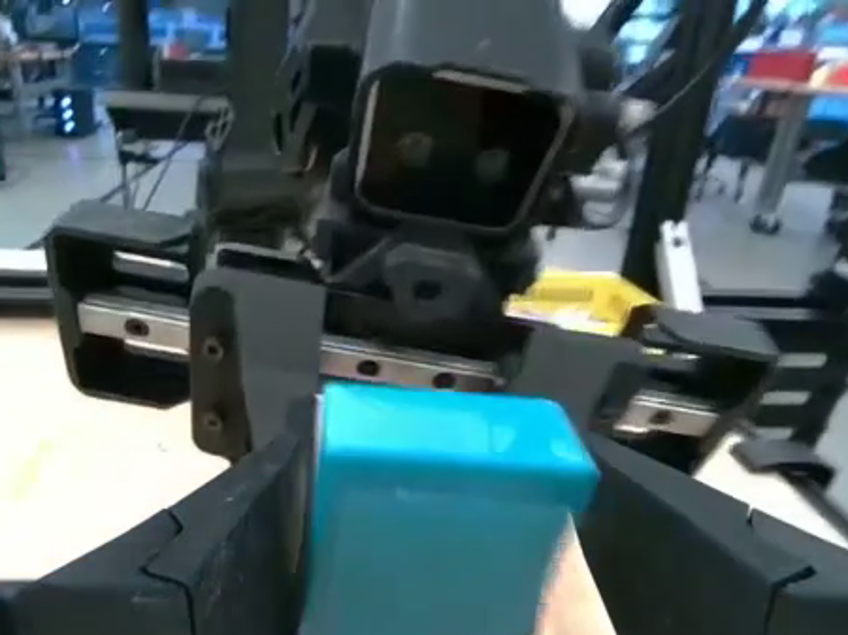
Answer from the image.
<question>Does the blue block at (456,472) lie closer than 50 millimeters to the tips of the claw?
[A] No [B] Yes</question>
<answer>B</answer>
